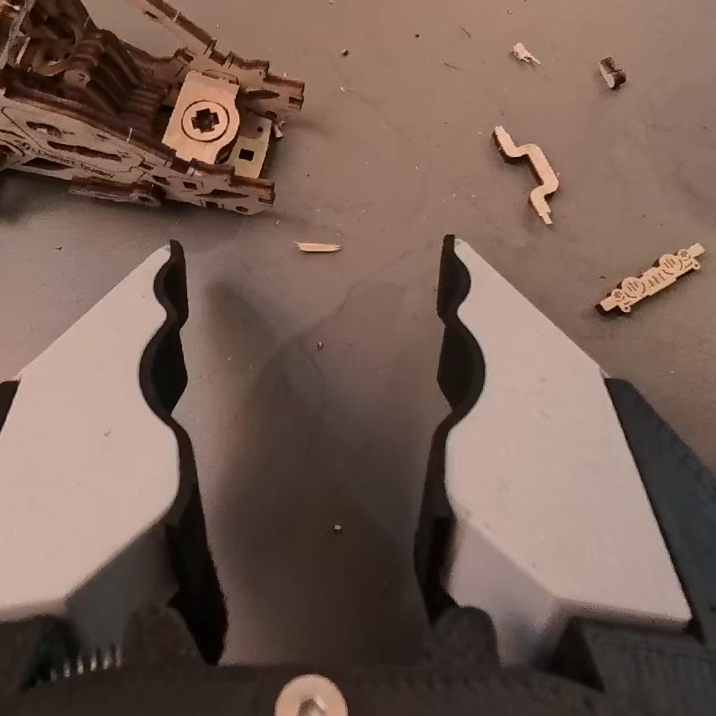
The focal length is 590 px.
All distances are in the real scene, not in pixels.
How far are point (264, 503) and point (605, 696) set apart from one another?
10.4 centimetres

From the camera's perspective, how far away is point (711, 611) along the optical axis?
0.066 m

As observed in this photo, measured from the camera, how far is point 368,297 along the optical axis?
0.161 m

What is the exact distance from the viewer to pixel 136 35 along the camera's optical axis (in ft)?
0.581

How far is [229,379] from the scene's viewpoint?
0.155 metres

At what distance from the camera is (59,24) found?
13.9 centimetres

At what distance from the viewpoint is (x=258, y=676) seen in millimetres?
54

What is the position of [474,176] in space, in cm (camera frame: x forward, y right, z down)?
(16.9, 3.3, -5.4)

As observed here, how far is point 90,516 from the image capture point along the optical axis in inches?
2.75

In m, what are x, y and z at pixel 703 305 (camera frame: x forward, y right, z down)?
(0.163, 0.090, -0.015)

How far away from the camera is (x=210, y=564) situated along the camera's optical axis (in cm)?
14.5

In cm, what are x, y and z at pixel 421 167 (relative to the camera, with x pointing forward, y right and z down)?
(16.9, 1.8, -5.7)

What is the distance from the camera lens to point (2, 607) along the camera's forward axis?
6.1 cm
